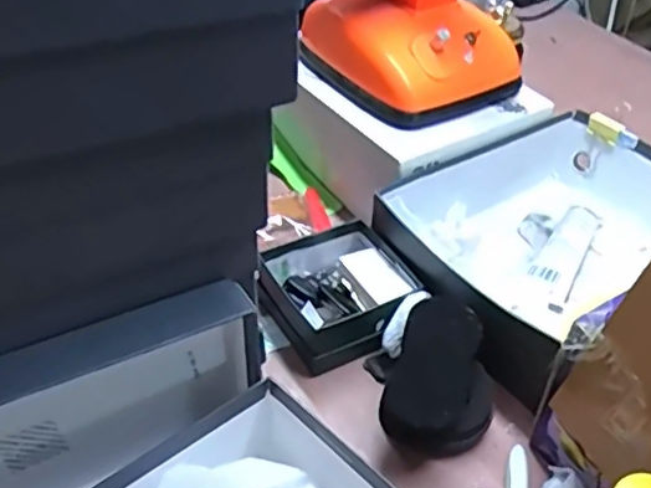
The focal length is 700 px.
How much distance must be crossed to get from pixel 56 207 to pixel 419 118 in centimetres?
45.1

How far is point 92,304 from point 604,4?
122.4cm

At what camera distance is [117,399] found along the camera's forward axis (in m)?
0.496

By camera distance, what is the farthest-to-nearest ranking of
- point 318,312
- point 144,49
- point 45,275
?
point 318,312 → point 45,275 → point 144,49

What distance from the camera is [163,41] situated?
1.177 ft

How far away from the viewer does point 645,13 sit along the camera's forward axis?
145.2 centimetres

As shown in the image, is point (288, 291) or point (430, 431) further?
point (288, 291)

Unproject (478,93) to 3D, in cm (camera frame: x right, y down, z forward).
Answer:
(16.8, -15.9, 77.6)

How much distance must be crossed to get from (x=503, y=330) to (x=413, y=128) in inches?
9.62

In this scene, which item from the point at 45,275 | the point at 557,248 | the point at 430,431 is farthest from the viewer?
the point at 557,248

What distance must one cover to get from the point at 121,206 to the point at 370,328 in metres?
0.278

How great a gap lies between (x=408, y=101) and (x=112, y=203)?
41.3 cm

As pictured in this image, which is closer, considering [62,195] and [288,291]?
[62,195]

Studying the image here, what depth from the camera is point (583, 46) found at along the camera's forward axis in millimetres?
1231

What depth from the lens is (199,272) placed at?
48.6 cm

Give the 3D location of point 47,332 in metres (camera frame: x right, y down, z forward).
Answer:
(-0.172, 0.057, 0.442)

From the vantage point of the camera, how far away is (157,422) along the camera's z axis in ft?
1.779

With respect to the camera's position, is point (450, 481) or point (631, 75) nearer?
point (450, 481)

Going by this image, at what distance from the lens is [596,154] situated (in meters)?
0.816

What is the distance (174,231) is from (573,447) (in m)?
0.341

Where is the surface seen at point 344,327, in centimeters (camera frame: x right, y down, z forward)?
(1.8, 7.5, 61.1)

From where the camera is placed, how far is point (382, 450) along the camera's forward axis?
0.565 meters

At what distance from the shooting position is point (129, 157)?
0.392 metres
